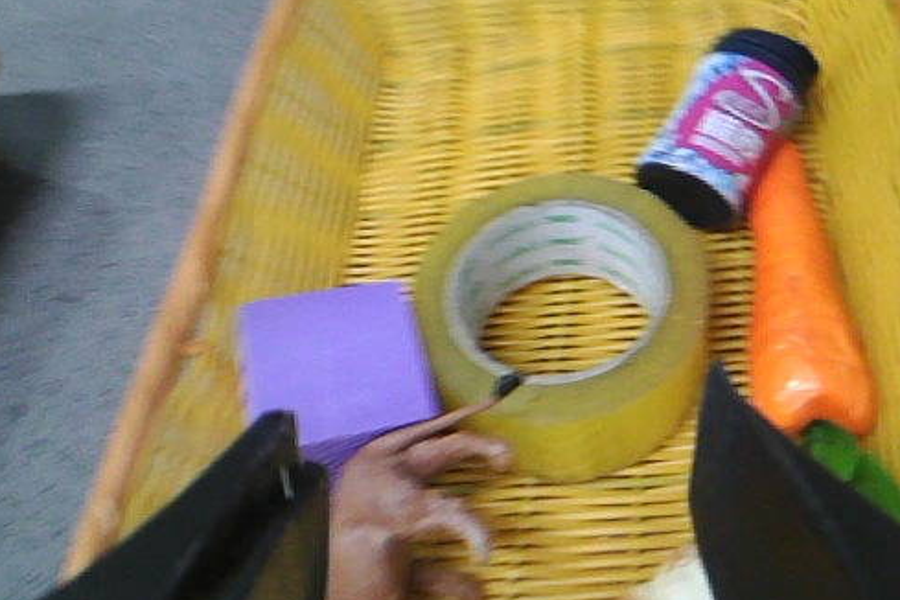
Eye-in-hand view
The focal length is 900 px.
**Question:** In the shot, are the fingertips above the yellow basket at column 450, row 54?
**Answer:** No.

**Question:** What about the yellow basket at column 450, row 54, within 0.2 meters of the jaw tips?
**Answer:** No.

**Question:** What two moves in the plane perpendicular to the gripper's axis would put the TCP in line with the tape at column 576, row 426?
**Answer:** Right 2.8 centimeters; down 10.3 centimeters.

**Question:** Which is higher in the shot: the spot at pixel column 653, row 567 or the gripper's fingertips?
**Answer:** The gripper's fingertips.

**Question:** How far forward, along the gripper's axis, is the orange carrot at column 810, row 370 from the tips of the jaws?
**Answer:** 17.4 centimeters.

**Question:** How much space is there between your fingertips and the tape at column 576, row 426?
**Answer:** 19.9 centimeters.

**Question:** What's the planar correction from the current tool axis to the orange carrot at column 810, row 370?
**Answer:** Right 10.6 centimeters; down 8.4 centimeters.

